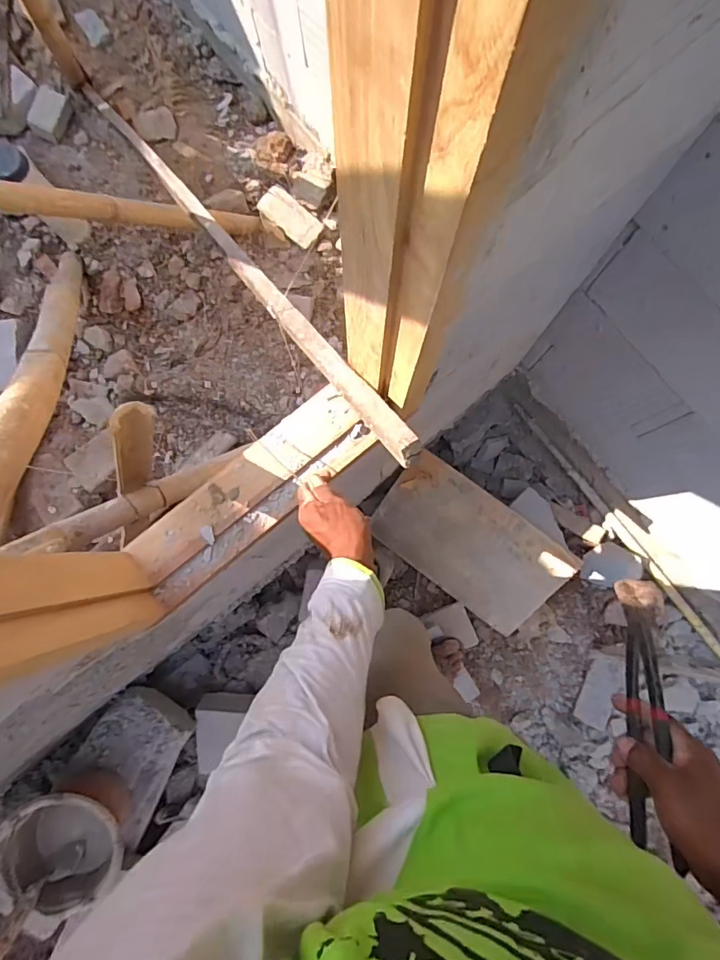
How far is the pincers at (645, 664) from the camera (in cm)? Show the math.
Edge pixels: (646, 581), (676, 871)
Real span ≈ 25.9 cm
Span in pixels = √((676 − 646)² + (871 − 581)²) = 292 px
Focal length ≈ 490 px
Distance from the camera = focal length × real span / span in pixels = 490 × 25.9 / 292 = 43.5 cm
